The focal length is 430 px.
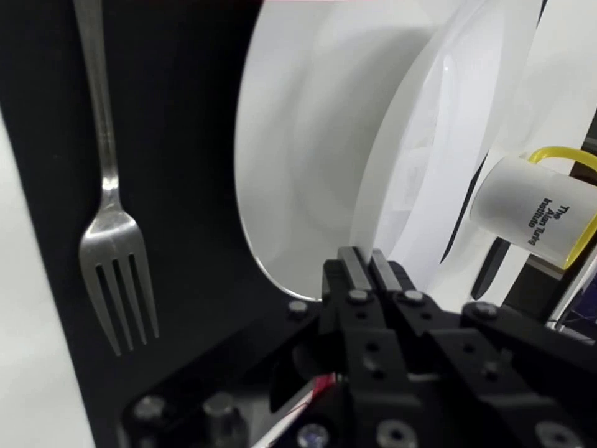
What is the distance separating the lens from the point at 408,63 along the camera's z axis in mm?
230

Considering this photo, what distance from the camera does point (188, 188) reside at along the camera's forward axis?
0.177 m

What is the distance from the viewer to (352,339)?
0.098 m

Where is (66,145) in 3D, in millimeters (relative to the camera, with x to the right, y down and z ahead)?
(-76, -26, 135)

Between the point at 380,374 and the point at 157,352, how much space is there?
0.516 ft

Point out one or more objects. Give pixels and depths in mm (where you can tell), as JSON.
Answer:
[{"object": "smaller plate", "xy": [426, 143]}, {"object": "fork", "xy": [112, 243], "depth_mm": 161}, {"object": "black mat", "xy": [190, 218], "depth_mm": 186}, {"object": "larger plate", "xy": [284, 155], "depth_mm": 189}]

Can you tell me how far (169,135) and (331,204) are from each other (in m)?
0.109

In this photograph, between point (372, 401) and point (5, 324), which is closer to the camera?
point (372, 401)

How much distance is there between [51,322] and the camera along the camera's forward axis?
0.164 metres

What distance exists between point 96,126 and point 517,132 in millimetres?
404

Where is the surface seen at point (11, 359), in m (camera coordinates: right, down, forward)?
(-0.111, 0.053, 0.159)

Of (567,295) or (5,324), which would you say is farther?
(567,295)

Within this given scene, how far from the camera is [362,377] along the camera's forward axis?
85 millimetres

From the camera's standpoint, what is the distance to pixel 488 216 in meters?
0.438

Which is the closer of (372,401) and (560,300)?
(372,401)

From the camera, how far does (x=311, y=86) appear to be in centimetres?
18.5

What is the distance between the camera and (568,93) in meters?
0.478

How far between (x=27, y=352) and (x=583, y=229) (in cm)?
41.9
